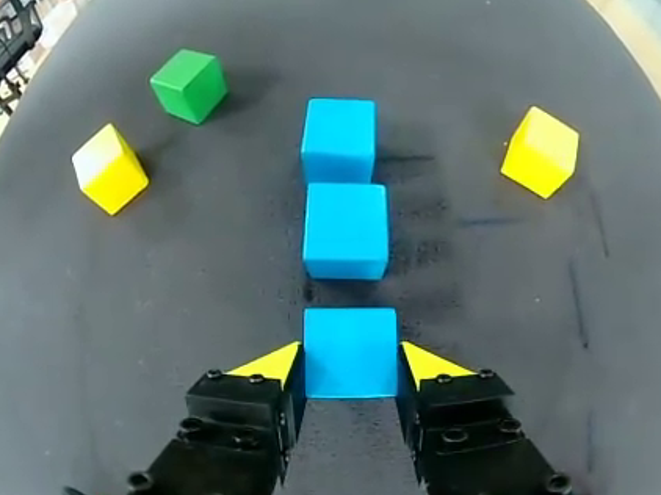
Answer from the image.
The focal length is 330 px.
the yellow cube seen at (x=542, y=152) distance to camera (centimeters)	13.8
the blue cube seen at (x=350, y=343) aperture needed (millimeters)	29
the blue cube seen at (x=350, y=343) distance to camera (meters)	0.099
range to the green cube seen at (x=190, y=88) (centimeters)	14.8
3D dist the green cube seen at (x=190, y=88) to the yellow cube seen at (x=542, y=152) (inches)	7.1
